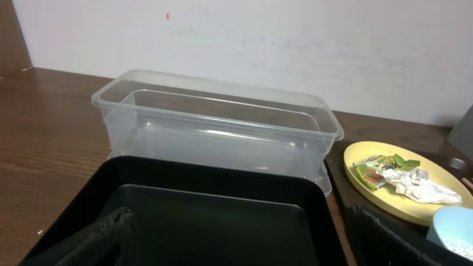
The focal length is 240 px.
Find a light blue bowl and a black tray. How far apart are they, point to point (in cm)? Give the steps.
Light blue bowl: pixel (452, 224), depth ≈ 28.8 cm
Black tray: pixel (222, 216), depth ≈ 29.3 cm
Gap in the image plane ≈ 27.8 cm
Depth gap = 29.3 − 28.8 = 0.5 cm
Straight-line distance = √(gap in the image plane² + depth gap²) = √(27.8² + 0.5²) = 27.8 cm
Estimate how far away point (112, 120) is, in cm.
30.2
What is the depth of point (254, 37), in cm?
54.6
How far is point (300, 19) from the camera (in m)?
0.52
